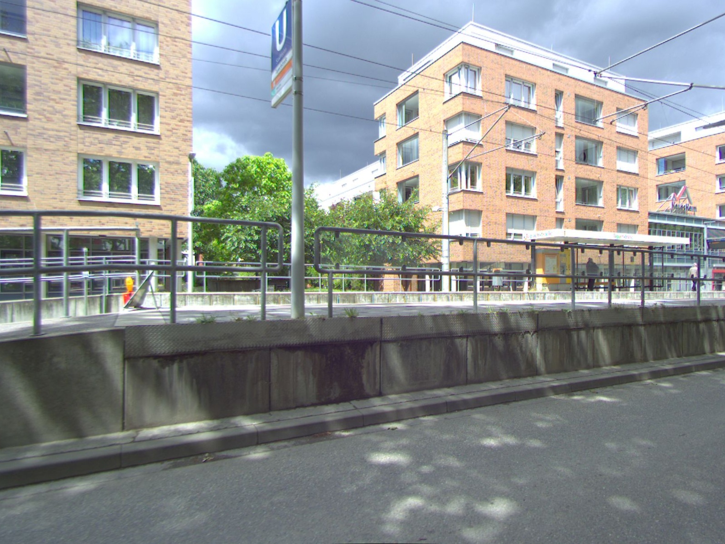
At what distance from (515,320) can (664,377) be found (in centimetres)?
263

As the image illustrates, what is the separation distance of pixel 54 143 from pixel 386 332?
17.7 meters

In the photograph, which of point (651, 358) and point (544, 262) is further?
point (544, 262)

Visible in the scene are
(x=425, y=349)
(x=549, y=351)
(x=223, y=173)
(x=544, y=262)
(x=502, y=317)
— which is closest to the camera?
(x=425, y=349)

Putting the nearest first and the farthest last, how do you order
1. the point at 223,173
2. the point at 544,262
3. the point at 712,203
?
the point at 544,262
the point at 223,173
the point at 712,203

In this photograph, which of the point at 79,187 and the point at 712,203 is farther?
the point at 712,203

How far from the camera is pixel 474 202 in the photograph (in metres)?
26.2

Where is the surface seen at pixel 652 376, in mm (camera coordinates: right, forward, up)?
(4313, 6379, -1484)

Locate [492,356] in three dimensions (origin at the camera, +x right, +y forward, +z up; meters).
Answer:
(1.65, 5.53, -1.02)

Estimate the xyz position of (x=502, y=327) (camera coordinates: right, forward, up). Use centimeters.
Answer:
(177, 555, -68)

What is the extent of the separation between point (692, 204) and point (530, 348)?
49.7 m

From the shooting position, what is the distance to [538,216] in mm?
28600

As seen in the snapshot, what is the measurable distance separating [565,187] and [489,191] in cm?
695

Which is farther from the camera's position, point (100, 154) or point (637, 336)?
point (100, 154)

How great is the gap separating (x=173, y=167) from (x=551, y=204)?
75.4 ft

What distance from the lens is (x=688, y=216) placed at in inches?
1519

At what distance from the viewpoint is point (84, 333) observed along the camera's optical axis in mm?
3616

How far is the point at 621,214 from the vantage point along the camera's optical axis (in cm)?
3258

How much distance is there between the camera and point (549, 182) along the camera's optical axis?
29082 millimetres

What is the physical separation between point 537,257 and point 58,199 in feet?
64.6

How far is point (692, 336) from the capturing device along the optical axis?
7.67m

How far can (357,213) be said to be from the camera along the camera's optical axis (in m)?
22.4

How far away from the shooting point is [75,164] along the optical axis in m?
17.7
